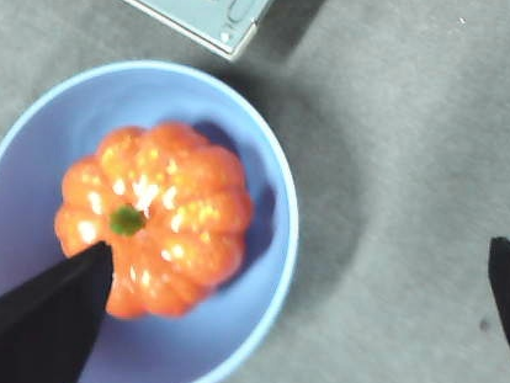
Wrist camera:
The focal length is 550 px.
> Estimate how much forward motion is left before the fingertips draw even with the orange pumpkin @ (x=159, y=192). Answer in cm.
9.4 cm along the approach axis.
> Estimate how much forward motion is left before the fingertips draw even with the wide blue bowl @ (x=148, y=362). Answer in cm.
7.8 cm along the approach axis.
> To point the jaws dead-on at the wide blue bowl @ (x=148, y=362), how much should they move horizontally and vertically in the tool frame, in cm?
6.4 cm left and 10.6 cm down, then it's aligned.
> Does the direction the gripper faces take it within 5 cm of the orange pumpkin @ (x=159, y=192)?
no
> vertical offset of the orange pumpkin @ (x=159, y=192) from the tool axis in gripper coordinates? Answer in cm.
The TCP, moving up or down in the gripper's own frame to center on the orange pumpkin @ (x=159, y=192), needs to go 3.5 cm down.
